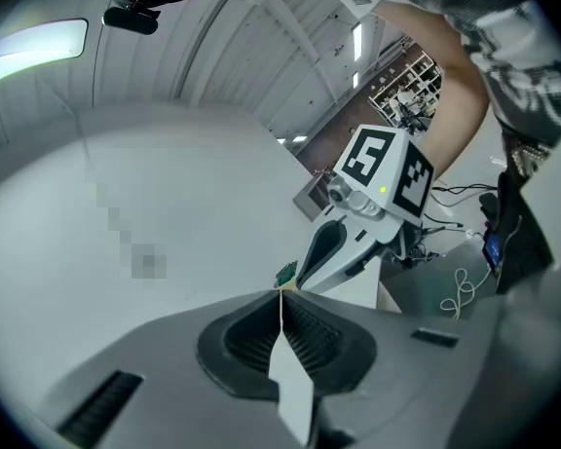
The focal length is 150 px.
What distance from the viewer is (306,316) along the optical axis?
0.263ft

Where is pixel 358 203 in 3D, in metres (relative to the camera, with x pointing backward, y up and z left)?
(-0.137, 0.021, -0.079)

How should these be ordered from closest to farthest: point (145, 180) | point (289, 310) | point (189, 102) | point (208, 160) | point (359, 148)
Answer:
1. point (289, 310)
2. point (359, 148)
3. point (145, 180)
4. point (208, 160)
5. point (189, 102)

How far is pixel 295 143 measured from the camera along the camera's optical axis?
14.790ft

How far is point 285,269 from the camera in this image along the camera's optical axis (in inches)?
24.89

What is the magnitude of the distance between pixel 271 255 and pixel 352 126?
522.1cm

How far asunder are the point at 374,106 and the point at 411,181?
19.843ft

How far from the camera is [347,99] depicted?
3656mm

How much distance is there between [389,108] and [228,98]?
5.270 meters

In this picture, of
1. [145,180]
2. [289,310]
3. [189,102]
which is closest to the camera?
[289,310]

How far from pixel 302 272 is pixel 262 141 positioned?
182.3cm

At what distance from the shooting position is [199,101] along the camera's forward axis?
116.5 centimetres

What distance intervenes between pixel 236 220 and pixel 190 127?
970 millimetres

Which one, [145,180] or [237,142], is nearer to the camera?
[145,180]

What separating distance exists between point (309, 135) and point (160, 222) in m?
5.100

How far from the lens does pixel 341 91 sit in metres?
3.368

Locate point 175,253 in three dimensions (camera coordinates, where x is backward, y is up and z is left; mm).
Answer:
(-561, -134, 458)

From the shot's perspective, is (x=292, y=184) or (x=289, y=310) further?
(x=292, y=184)

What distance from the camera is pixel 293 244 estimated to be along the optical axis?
1.063 meters

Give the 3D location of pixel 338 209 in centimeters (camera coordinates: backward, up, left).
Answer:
(-17.7, 1.8, -7.3)

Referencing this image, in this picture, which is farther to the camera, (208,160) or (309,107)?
(309,107)

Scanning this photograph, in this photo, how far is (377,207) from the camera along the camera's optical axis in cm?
12.0

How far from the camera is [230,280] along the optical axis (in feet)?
2.168
